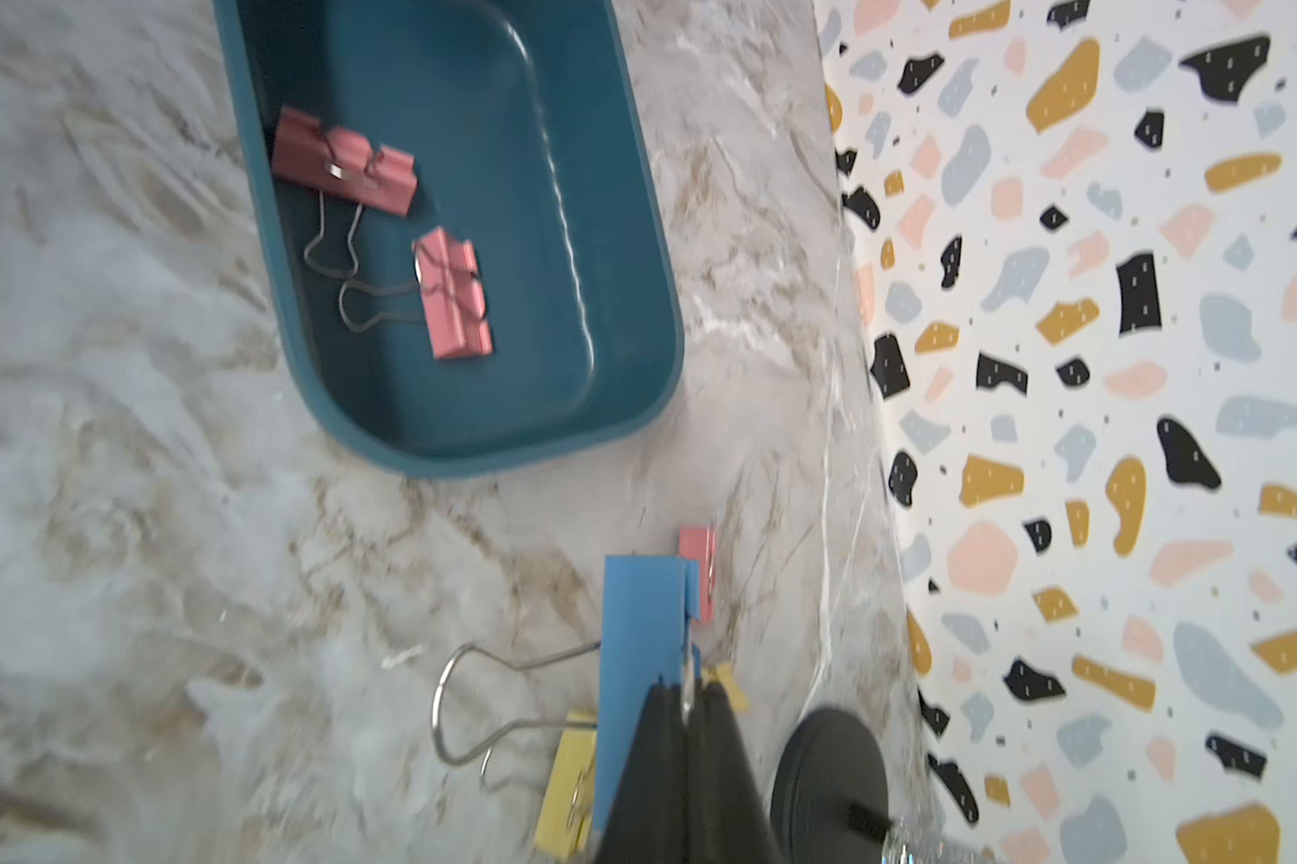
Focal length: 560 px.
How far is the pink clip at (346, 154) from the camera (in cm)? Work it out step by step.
True span ≈ 2.8 cm
Opposite edges: (332, 195), (354, 132)
Span in pixels = sqrt((354 - 332)^2 + (195 - 132)^2) = 67 px
Distance from the camera = focal length * true span / span in pixels = 560 * 2.8 / 67 = 23.4 cm
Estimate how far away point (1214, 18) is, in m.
0.375
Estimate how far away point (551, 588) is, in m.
0.281
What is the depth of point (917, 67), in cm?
52.4
